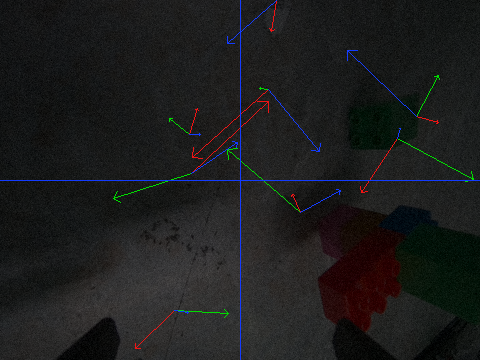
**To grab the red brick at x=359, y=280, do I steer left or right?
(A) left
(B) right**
B

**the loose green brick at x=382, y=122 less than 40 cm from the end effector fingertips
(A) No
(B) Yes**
B

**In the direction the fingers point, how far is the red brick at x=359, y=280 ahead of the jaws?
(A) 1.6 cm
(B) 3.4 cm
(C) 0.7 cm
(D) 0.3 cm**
B

